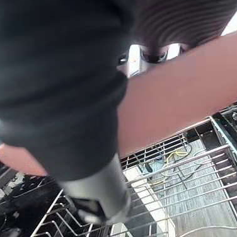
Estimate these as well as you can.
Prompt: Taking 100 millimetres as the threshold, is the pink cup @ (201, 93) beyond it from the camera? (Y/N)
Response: N.

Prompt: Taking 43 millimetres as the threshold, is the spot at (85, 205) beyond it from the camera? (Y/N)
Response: Y.

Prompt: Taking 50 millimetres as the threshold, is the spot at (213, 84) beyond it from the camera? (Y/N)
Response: Y.

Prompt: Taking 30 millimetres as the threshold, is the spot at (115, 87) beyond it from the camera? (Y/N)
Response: Y.

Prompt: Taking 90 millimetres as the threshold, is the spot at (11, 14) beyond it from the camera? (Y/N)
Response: N.

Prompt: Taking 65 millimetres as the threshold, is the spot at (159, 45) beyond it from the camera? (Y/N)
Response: Y.

